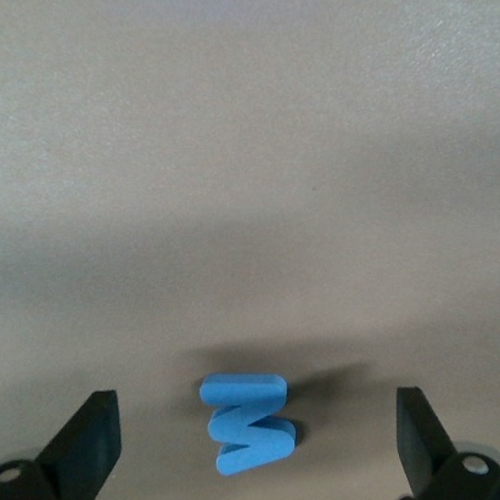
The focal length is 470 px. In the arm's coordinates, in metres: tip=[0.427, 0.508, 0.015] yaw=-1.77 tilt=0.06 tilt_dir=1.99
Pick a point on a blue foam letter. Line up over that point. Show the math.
Blue foam letter: at (258, 439)
Spot straight below the gripper: (261, 380)
Offset right in the picture: about -0.001 m
Offset up in the picture: about -0.024 m
Picture right, in the arm's axes = (cos(yaw), sin(yaw)) = (cos(-1.77), sin(-1.77)) = (-0.198, -0.980)
Picture up, in the arm's axes = (-sin(yaw), cos(yaw)) = (0.980, -0.198)
Move = offset right * picture right + offset up * picture up = -0.001 * (-0.198, -0.980) + (-0.024) * (0.980, -0.198) = (-0.023, 0.006) m
Target = tip + move = (0.427, 0.508) + (-0.023, 0.006) = (0.404, 0.514) m
Distance to move = sqrt((-0.023)^2 + 0.006^2) = 0.024 m
Lined up before the move (within 0.02 m)? 0.024 >= 0.02, so no
